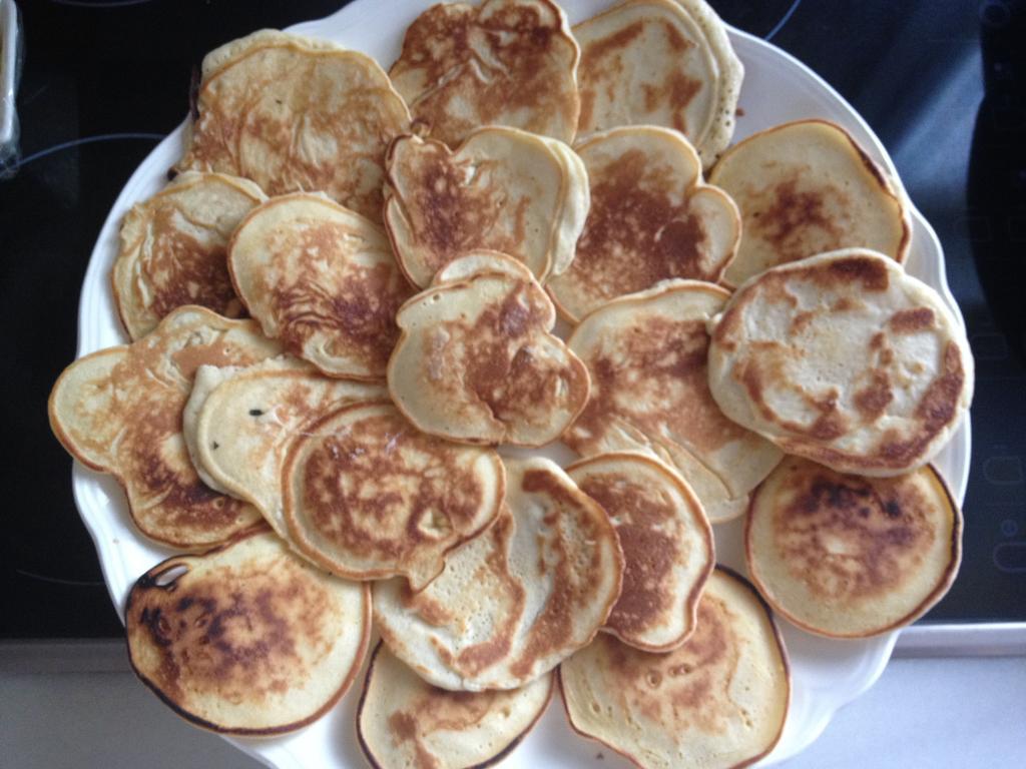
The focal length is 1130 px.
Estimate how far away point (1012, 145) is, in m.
0.474
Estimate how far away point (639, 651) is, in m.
0.401
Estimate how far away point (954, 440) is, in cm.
39.8
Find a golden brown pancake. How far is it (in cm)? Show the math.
Pixel: (843, 363)
Edge pixels: (711, 328), (970, 396)
Size in pixels = √((970 - 711)² + (396 - 328)²) = 268 px
True size ≈ 9.3 cm
Depth = focal length × true size / size in pixels = 1130 × 9.3 / 268 = 39.2 cm
